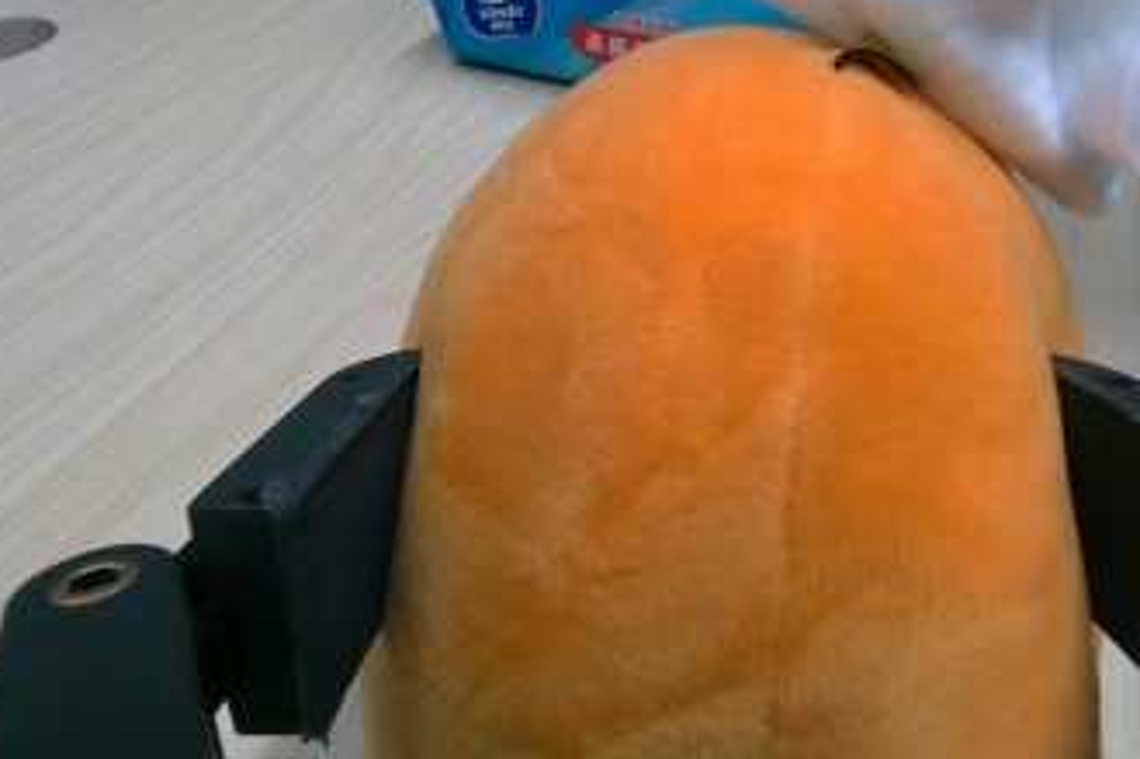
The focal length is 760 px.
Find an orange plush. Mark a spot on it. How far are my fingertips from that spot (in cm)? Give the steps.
Where the fingertips would meet: pixel (718, 393), depth ≈ 11.4 cm
Orange plush: pixel (739, 549), depth ≈ 6.4 cm
Ahead = object depth - fingertip depth = 6.4 - 11.4 = -5.0 cm
Right of the fingertips ≈ -0.2 cm
Down from the fingertips ≈ 1.0 cm
Total distance = √(ahead² + right² + down²) = √((-5.0)² + (-0.2)² + 1.0²) = 5.1 cm
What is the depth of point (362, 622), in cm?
7.3
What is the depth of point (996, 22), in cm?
10.2
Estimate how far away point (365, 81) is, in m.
0.32
